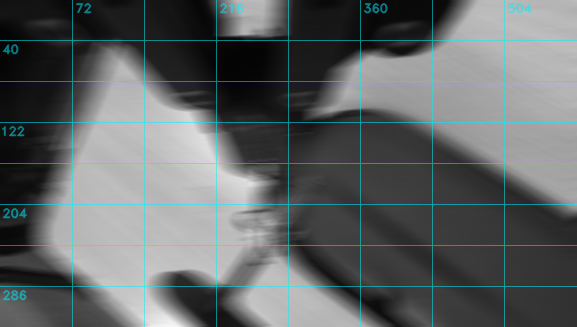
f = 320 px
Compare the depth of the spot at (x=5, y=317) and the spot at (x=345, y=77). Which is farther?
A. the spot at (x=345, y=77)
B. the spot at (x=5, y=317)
B
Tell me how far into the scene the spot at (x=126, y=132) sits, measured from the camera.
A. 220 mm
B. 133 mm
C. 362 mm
C
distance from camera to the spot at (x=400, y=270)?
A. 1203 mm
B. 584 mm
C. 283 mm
C
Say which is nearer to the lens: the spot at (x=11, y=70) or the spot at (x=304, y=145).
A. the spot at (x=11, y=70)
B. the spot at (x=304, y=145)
B
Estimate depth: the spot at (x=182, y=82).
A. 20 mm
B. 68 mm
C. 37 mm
B
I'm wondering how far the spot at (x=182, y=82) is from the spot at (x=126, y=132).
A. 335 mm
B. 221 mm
A
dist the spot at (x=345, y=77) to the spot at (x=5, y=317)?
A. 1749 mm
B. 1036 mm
A
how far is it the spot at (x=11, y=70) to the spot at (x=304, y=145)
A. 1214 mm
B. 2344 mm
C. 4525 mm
A
